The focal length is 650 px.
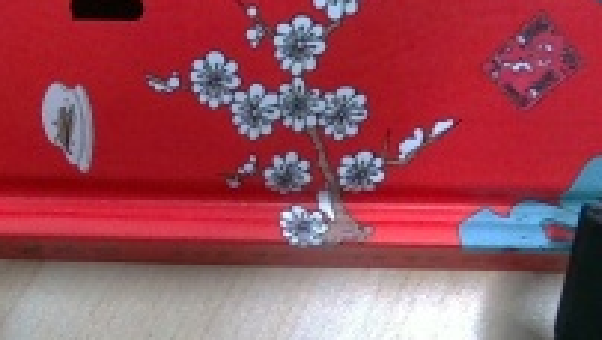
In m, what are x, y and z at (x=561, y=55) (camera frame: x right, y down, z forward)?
(0.030, -0.014, 0.084)

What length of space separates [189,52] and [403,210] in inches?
1.42

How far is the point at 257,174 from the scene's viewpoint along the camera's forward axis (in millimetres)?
86

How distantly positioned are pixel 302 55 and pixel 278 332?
0.139 feet

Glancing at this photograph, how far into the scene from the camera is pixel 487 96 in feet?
0.281

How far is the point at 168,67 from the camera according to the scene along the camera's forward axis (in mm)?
78

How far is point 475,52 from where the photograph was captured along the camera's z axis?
0.082 meters

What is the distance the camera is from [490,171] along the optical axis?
0.091 metres

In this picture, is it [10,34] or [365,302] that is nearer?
[10,34]

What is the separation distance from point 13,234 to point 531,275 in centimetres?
7.9

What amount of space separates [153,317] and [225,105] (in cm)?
3.6

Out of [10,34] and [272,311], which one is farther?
[272,311]

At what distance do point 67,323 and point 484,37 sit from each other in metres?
0.069

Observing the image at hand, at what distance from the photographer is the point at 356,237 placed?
8.9cm

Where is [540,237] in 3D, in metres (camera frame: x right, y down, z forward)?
(0.031, 0.009, 0.092)

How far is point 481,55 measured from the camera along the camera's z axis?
3.25 inches

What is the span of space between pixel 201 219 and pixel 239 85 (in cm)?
1.9

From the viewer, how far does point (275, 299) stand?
10.0 cm

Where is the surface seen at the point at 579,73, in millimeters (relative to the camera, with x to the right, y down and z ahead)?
(33, -12, 85)

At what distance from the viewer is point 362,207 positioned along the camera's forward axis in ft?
0.297
